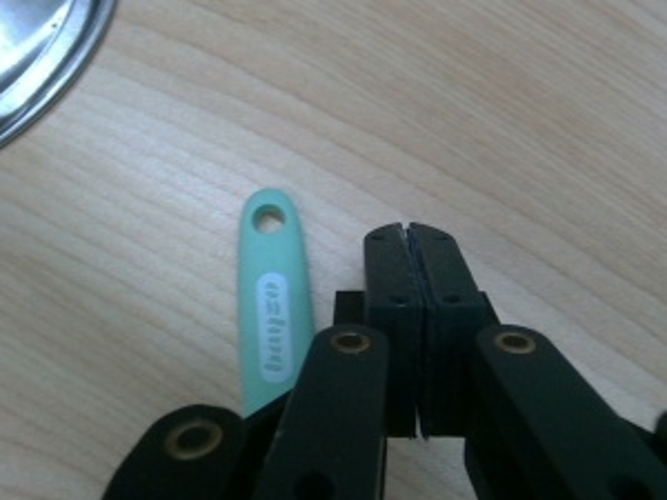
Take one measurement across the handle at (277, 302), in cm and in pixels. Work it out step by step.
Actual size ≈ 1.7 cm
Endpoints: (239, 302), (310, 302)
Size in pixels = 310 − 239 = 71 px
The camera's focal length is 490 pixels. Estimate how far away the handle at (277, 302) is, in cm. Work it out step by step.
Depth = focal length × actual size ÷ size in pixels = 490 × 1.7 ÷ 71 = 11.7 cm
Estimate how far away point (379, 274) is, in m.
0.086
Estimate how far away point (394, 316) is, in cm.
7.7
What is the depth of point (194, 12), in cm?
14.2
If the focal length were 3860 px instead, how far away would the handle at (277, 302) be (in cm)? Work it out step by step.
Depth = focal length × actual size ÷ size in pixels = 3860 × 1.7 ÷ 71 = 92.4 cm
